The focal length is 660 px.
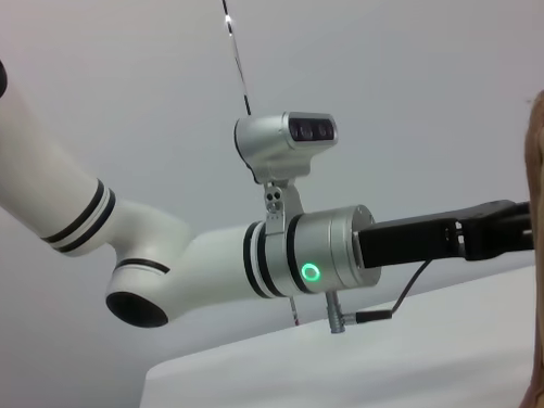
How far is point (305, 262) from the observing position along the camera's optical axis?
0.509 m

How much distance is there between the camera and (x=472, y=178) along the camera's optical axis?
2.799 feet

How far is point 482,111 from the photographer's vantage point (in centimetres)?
84.4

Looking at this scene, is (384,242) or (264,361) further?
(264,361)

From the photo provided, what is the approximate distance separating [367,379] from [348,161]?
29.9 cm

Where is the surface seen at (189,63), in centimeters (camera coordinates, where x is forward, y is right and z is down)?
(79.9, -9.8, -16.8)

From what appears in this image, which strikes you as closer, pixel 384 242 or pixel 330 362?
pixel 384 242

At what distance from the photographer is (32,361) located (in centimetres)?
80.9

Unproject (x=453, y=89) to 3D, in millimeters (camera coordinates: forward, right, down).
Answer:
(837, 231, -146)

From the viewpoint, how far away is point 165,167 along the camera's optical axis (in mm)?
809

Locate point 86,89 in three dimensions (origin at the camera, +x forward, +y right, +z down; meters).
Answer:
(0.790, -0.218, -0.134)

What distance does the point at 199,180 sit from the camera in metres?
0.815

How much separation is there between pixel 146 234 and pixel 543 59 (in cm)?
57.4

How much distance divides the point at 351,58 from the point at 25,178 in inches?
17.75

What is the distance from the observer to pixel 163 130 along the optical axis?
0.805 meters

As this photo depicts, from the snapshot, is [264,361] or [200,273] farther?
[264,361]

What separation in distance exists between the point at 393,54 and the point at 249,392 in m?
0.445

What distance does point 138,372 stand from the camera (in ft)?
2.708

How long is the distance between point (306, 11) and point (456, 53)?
0.648 feet

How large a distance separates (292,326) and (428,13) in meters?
0.430

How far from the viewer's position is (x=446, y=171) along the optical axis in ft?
2.784
